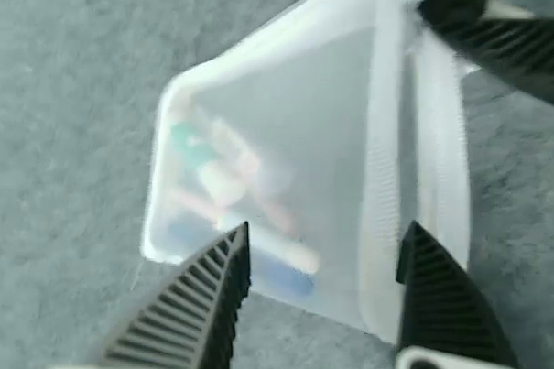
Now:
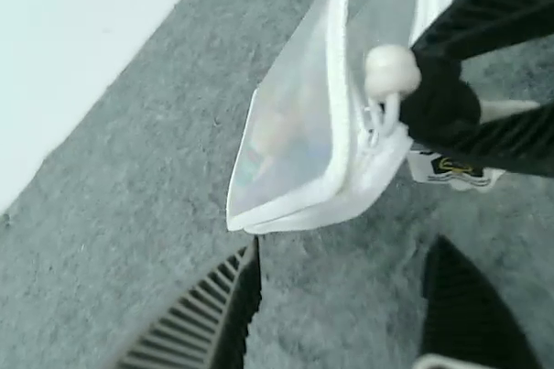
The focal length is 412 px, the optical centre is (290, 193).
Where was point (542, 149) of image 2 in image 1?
on the gripper
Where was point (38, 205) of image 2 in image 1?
out of view
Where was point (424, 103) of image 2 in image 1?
moved
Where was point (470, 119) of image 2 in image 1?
on the gripper
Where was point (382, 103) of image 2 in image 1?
moved
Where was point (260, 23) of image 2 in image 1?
out of view
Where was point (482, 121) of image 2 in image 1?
on the gripper
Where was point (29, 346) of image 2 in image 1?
out of view
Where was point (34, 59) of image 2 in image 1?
out of view
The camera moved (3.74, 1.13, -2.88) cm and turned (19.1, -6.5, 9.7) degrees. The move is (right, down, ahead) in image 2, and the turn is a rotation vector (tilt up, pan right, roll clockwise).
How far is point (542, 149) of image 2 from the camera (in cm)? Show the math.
In image 1: it moves with the camera, so can't triangulate
Depth ≈ 8.8 cm
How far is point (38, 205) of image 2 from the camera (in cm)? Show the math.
In image 1: out of view, so can't triangulate
Depth ≈ 49.9 cm
